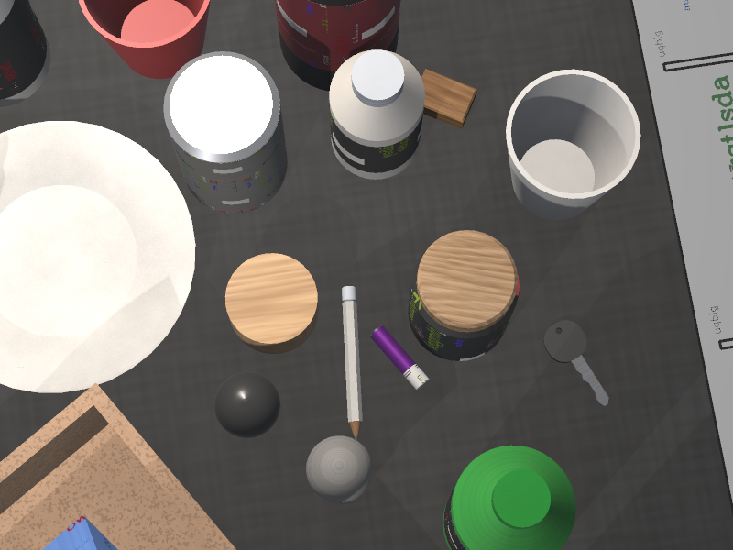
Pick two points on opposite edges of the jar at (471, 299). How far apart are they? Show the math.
Real size ≈ 6.2 cm
Edges: (413, 274), (510, 316)
Apparent size = √((510 − 413)² + (316 − 274)²) = 106 px
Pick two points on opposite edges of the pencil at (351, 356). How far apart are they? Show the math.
Real size ≈ 9.4 cm
Edges: (348, 286), (356, 439)
Apparent size = √((356 − 348)² + (439 − 286)²) = 153 px
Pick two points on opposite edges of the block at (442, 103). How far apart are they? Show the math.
Real size ≈ 2.7 cm
Edges: (436, 119), (452, 79)
Apparent size = √((452 − 436)² + (119 − 79)²) = 43 px
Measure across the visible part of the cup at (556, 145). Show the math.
Real size ≈ 8.5 cm
Edges: (512, 182), (623, 93)
Apparent size = √((623 − 512)² + (182 − 93)²) = 142 px
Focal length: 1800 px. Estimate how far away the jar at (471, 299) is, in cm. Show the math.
Distance from the camera = focal length × real size / apparent size = 1800 × 6.2 / 106 = 105.3 cm
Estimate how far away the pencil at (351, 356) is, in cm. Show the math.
Distance from the camera = focal length × real size / apparent size = 1800 × 9.4 / 153 = 110.6 cm
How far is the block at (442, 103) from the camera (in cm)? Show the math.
Distance from the camera = focal length × real size / apparent size = 1800 × 2.7 / 43 = 113.0 cm
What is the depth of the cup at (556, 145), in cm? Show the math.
Distance from the camera = focal length × real size / apparent size = 1800 × 8.5 / 142 = 107.7 cm
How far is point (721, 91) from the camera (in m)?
1.87
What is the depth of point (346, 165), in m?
1.13
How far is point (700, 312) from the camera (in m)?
1.82
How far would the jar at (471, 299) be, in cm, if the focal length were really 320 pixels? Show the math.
Distance from the camera = focal length × real size / apparent size = 320 × 6.2 / 106 = 18.7 cm
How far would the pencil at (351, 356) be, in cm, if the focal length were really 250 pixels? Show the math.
Distance from the camera = focal length × real size / apparent size = 250 × 9.4 / 153 = 15.4 cm
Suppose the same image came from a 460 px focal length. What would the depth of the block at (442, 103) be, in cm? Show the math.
Distance from the camera = focal length × real size / apparent size = 460 × 2.7 / 43 = 28.9 cm
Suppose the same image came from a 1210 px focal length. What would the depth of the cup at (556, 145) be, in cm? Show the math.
Distance from the camera = focal length × real size / apparent size = 1210 × 8.5 / 142 = 72.4 cm
